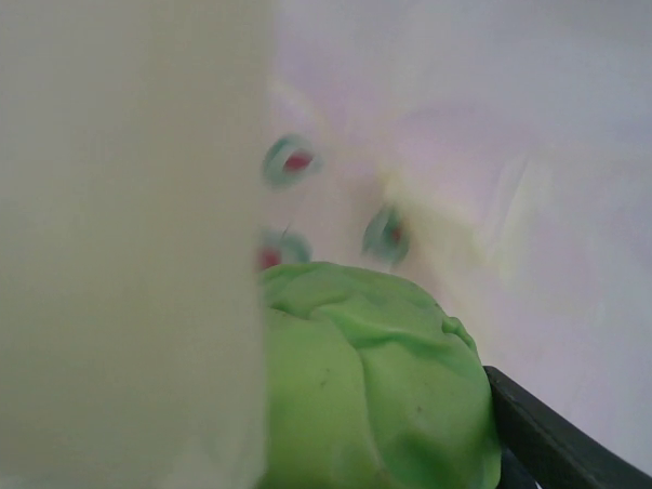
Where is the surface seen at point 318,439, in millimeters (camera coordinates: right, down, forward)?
(-1, 34, 73)

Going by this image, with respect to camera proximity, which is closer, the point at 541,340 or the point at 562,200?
the point at 541,340

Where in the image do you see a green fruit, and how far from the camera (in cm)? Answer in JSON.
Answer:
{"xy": [374, 398], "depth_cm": 8.0}

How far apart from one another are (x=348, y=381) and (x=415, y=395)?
13mm

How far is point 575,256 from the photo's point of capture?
33.1 centimetres

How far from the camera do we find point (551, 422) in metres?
0.077

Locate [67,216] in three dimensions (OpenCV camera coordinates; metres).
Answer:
(-0.135, -0.014, 0.218)

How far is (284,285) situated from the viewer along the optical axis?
3.92 inches

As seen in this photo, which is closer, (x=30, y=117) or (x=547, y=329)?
(x=30, y=117)

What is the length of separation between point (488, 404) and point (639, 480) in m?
0.029

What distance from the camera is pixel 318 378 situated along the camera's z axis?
7.9cm

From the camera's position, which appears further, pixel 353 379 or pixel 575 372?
pixel 575 372

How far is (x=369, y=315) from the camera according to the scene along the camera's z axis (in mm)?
93

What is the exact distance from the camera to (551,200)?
343 millimetres

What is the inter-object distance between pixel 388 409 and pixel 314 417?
1.4cm

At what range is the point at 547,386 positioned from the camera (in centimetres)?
26.8

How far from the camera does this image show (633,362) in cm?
30.2

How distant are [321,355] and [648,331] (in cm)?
34.8
